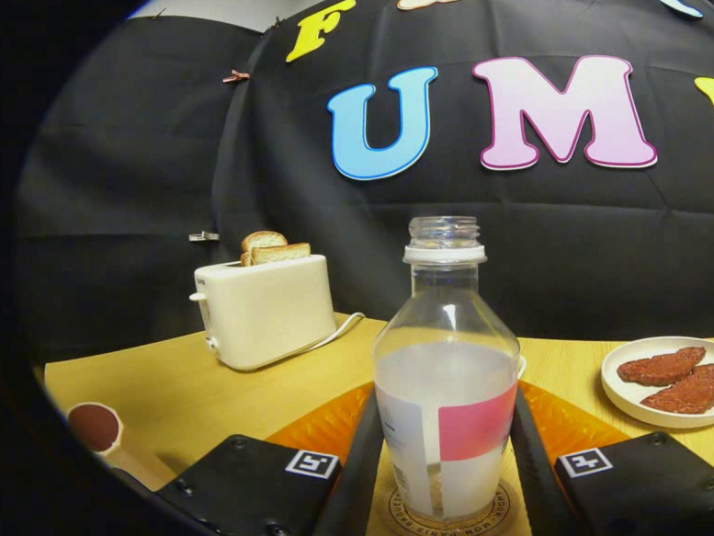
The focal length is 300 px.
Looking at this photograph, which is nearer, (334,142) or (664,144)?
(664,144)

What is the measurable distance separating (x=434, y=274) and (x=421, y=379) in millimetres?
42

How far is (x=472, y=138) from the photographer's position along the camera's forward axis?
1.657 feet

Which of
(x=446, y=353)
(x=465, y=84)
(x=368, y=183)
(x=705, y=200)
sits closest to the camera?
(x=446, y=353)

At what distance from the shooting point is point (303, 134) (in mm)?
809

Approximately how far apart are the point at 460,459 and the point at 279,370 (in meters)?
0.355

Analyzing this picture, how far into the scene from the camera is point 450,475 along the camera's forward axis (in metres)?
0.093

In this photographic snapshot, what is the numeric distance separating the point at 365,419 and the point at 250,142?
1166mm

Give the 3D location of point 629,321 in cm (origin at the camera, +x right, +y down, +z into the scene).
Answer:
(46.6, 11.8, 36.3)

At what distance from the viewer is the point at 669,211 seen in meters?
0.289

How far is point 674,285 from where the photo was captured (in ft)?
0.975

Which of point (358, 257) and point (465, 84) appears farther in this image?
point (358, 257)

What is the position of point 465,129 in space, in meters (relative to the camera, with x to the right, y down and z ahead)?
(0.196, -0.319, 0.511)

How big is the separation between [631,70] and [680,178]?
27.8 centimetres

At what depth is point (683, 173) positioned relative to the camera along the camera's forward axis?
0.837 feet

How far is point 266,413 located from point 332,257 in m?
0.542

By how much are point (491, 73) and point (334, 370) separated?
0.678m

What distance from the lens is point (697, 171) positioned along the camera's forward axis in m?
0.233

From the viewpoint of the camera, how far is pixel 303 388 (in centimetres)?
33.7

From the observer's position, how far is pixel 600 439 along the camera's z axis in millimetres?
58

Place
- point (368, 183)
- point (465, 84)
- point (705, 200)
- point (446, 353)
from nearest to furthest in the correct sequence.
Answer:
point (446, 353) < point (705, 200) < point (465, 84) < point (368, 183)

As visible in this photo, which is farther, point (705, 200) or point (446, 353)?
point (705, 200)

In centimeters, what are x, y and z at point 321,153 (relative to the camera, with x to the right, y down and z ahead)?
(-11.6, -34.9, 76.7)
